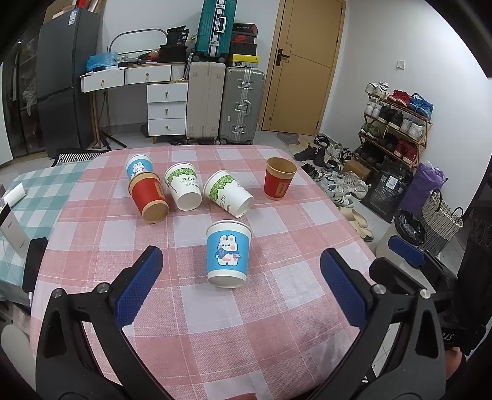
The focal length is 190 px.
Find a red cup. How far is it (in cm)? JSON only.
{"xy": [279, 182], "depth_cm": 41.4}
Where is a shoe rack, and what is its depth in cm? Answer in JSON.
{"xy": [392, 154], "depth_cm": 123.1}
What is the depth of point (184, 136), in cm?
166.4
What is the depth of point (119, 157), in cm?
51.1
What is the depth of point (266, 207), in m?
0.427
